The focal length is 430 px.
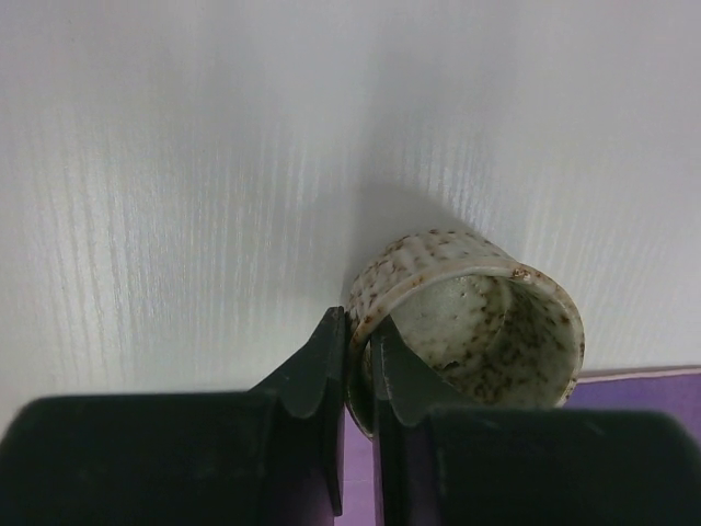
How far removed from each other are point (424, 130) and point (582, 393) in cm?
13.7

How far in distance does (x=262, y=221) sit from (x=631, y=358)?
16.8 cm

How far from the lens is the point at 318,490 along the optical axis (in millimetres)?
69

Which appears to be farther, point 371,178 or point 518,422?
point 371,178

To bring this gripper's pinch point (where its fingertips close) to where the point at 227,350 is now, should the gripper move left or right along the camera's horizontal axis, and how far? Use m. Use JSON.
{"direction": "left", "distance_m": 0.048}

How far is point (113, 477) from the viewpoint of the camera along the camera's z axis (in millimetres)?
30

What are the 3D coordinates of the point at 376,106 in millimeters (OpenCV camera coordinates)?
(6, -49, 132)

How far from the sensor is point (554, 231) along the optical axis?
15.8cm

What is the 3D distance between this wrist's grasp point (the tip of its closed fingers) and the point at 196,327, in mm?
57

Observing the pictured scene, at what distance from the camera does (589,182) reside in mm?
153

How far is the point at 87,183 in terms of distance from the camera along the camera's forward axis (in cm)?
12.8

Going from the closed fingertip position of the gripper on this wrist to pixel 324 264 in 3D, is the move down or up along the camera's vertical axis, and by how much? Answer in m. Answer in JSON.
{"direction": "up", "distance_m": 0.019}

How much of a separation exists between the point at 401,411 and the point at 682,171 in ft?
0.518

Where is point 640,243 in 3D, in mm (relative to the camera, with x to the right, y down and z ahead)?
(111, -8, 165)

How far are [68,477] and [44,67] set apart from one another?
127mm

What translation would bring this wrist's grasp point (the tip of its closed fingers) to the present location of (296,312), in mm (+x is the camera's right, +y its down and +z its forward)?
(-22, -1, 5)

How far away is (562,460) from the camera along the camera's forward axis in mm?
30

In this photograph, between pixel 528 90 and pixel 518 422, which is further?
pixel 528 90

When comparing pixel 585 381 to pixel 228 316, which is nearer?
pixel 228 316

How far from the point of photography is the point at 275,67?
0.124 meters

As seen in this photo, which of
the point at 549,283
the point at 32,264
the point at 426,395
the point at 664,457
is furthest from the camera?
the point at 32,264

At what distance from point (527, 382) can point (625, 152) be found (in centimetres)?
8.9

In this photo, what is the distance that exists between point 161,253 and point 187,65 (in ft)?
0.192

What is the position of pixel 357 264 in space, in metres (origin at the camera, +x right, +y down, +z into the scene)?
(0.001, 0.000, 0.151)

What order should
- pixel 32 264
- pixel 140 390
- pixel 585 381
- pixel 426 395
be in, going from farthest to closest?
pixel 585 381 → pixel 140 390 → pixel 32 264 → pixel 426 395

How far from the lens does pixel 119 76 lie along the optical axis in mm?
119

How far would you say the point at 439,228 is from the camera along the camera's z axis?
150 mm
